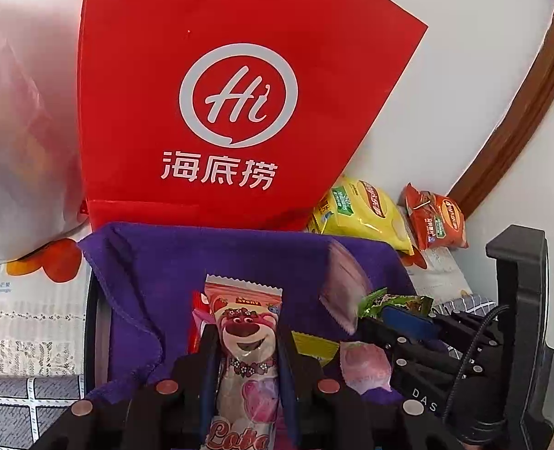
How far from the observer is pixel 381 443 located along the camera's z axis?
0.188 ft

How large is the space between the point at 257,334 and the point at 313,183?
0.597 feet

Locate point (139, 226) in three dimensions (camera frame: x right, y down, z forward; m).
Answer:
(-0.115, -0.001, 0.218)

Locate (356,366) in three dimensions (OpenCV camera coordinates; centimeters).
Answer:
(7.1, 11.9, 21.5)

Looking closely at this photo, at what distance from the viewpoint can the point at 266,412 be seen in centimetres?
8.0

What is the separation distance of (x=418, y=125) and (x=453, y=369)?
384 millimetres

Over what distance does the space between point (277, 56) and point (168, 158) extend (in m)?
0.111

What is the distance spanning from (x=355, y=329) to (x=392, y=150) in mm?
301

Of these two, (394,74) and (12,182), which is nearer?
(12,182)

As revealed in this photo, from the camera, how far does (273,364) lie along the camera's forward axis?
0.094m

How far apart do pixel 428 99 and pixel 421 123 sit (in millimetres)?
47

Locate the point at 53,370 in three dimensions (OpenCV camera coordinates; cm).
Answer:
(-16.3, 10.2, 13.7)

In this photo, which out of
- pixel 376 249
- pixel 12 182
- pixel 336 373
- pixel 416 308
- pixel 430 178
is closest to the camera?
pixel 12 182

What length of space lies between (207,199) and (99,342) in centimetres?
14.8

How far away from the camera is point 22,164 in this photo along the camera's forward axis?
14.2 centimetres

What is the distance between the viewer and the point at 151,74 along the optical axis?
0.149 m

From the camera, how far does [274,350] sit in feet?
0.326

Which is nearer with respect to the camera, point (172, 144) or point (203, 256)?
point (172, 144)

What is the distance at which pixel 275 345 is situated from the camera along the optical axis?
0.334 feet

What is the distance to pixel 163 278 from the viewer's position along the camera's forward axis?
226 mm

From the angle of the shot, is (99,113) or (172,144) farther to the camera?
(172,144)

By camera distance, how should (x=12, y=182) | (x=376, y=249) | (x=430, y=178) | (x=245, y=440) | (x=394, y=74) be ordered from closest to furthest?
(x=245, y=440) < (x=12, y=182) < (x=394, y=74) < (x=376, y=249) < (x=430, y=178)

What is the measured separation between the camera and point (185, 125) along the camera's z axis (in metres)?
0.187
